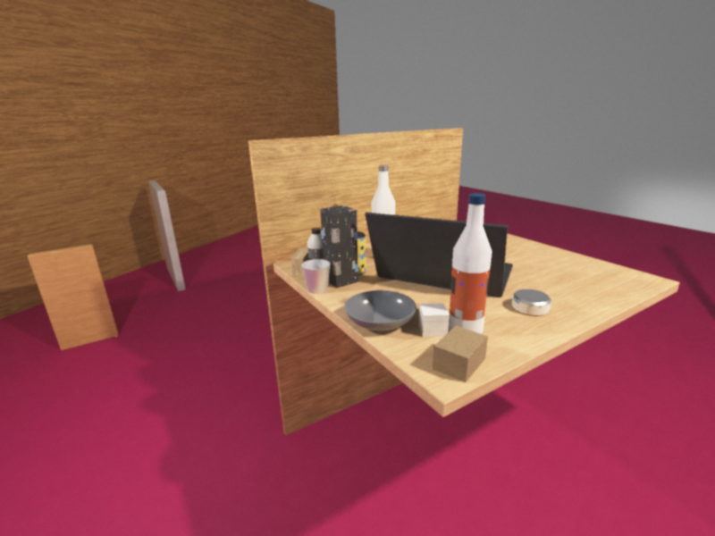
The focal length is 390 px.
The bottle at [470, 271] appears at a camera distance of 31 inches.
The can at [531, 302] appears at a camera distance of 36 inches.
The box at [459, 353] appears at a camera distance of 28 inches.
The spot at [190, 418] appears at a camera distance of 68 inches.
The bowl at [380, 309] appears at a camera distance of 38 inches.
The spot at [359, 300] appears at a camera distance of 38 inches.
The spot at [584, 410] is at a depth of 67 inches.
